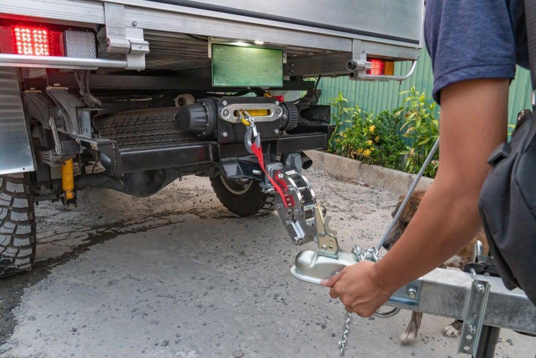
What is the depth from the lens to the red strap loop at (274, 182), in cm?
225.6
